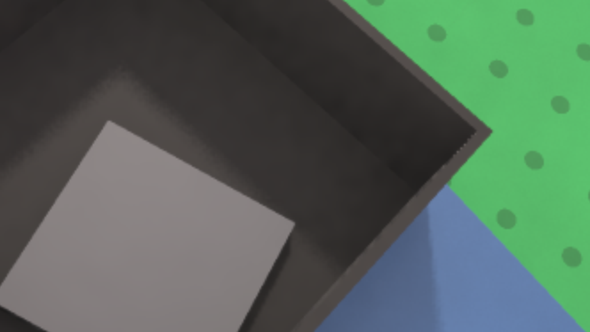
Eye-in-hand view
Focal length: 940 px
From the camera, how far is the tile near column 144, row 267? 20.8 centimetres
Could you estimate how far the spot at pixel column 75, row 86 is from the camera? 22.6 centimetres
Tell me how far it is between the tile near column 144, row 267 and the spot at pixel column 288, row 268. 3.5 centimetres
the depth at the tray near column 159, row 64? 23.3 centimetres
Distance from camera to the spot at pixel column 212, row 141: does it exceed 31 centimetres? no
